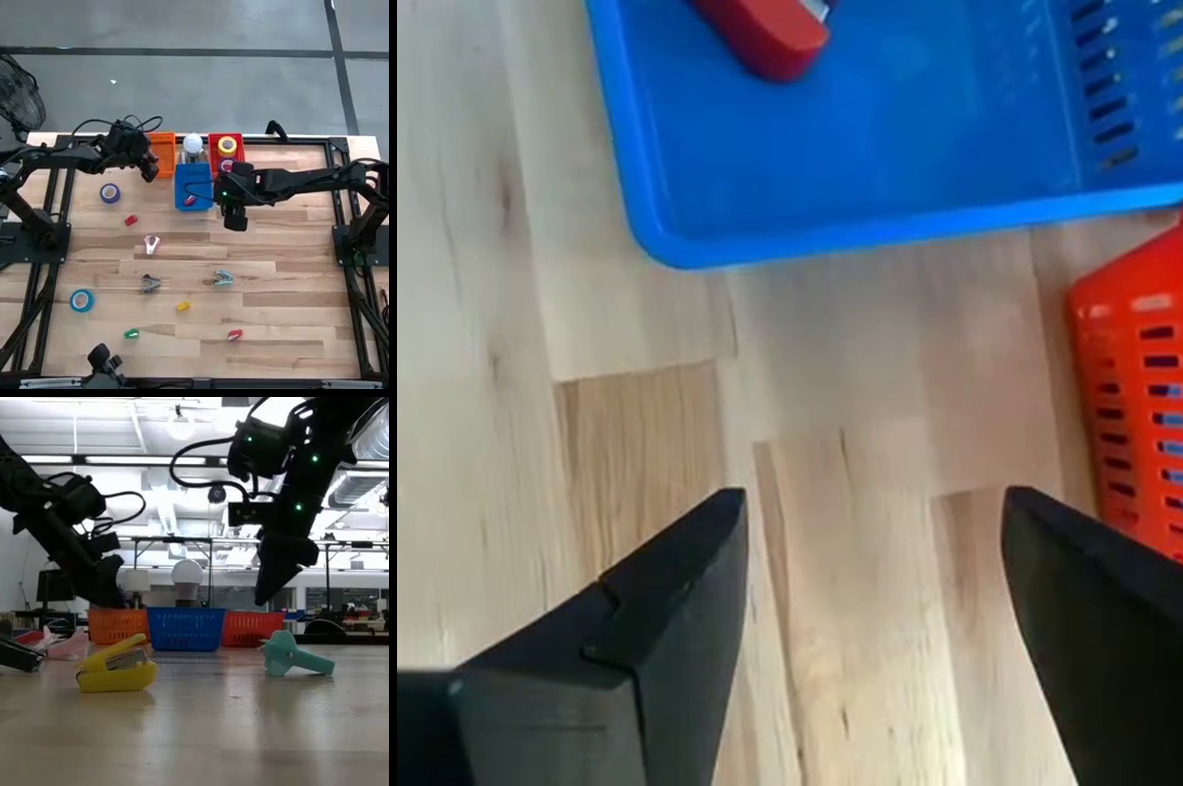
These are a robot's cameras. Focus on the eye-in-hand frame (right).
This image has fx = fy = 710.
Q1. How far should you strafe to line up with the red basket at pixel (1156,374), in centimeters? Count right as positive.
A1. +7.1

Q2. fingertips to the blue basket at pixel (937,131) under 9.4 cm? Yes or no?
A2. no

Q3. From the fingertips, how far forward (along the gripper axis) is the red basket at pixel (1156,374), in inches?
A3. 2.5

